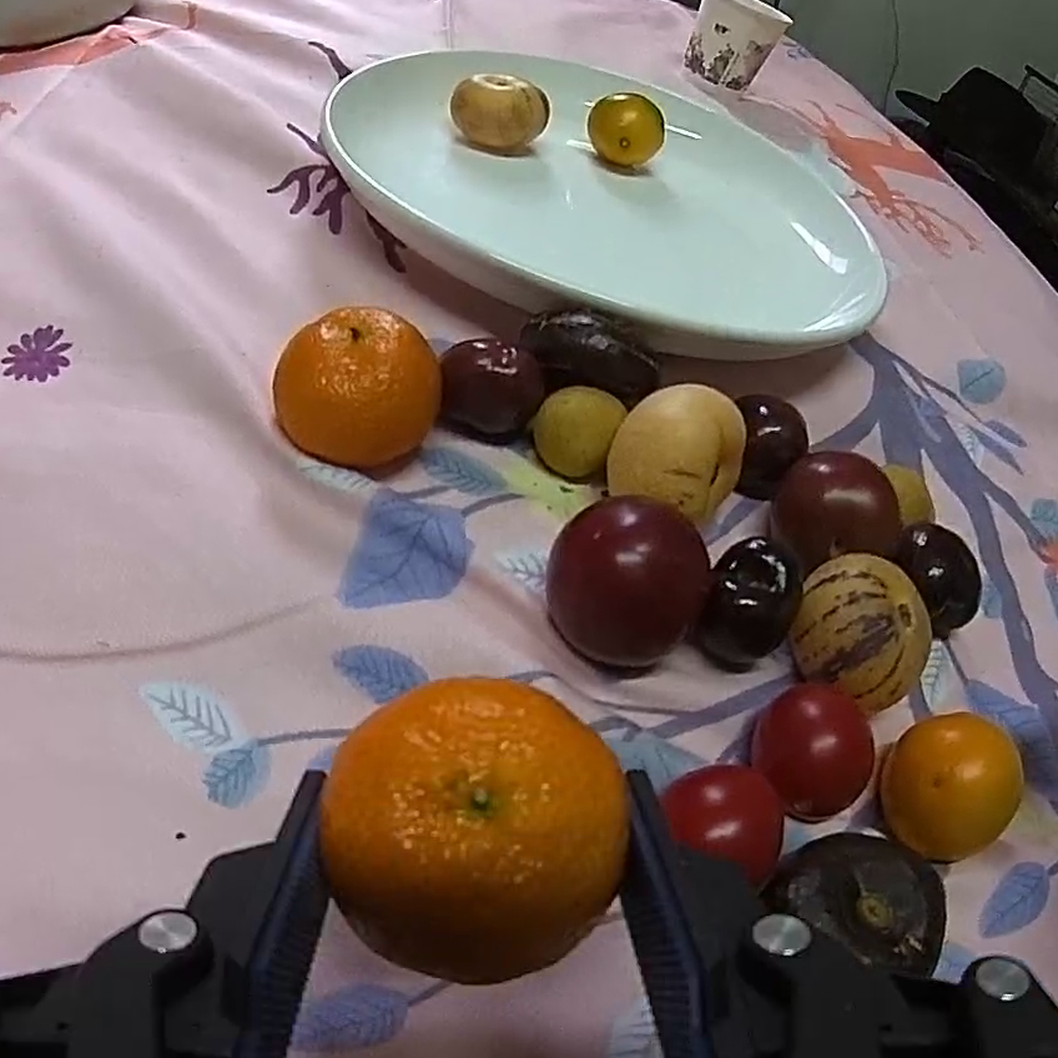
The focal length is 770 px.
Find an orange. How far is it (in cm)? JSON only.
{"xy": [474, 816], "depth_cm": 9.5}
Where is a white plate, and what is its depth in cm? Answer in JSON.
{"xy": [724, 242], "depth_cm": 31.9}
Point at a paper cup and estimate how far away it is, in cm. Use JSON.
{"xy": [737, 28], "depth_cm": 42.3}
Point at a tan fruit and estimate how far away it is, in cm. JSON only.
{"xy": [675, 451], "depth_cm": 18.9}
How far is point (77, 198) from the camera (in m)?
0.262
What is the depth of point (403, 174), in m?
0.291
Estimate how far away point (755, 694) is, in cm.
19.1
